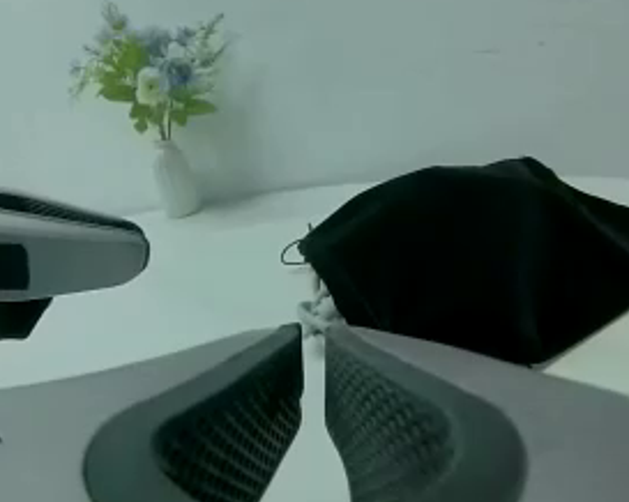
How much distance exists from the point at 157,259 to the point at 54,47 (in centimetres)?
43.8

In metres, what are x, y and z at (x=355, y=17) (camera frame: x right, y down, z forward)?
(0.066, -0.352, 0.449)

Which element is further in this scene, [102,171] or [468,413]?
[102,171]

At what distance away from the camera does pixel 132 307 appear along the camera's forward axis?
13.60 inches

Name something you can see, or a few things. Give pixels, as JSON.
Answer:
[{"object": "black cloth bag", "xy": [505, 249]}]

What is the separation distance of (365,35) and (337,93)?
0.102 meters

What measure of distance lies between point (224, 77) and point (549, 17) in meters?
0.569

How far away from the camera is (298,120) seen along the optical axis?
530 mm

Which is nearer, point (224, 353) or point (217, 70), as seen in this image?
point (224, 353)

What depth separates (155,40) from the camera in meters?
0.383

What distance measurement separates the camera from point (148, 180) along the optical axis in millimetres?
577

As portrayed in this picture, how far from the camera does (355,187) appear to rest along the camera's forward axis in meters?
0.555

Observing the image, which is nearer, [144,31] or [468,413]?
[468,413]

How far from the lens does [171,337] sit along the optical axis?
0.990 feet

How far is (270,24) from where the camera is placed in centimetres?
45.4

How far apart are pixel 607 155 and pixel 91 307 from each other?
87.0 cm

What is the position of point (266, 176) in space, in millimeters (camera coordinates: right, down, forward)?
(-82, -124, 576)

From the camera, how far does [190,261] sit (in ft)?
1.376
